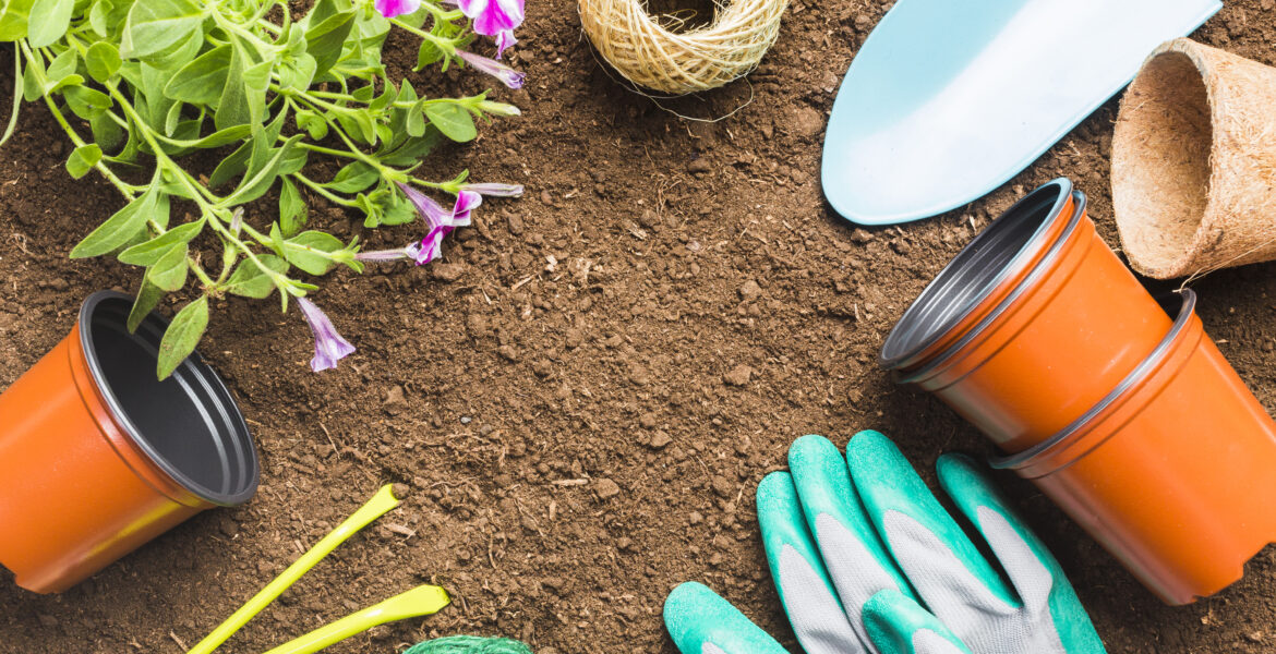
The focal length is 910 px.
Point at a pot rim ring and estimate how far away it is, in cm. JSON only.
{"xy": [182, 370], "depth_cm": 35.8}
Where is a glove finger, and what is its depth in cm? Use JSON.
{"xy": [842, 528], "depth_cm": 37.7}
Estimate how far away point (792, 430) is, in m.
0.381
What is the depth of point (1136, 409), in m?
0.308
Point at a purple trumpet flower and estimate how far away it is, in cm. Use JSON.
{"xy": [435, 223], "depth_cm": 32.8}
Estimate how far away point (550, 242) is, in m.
0.378
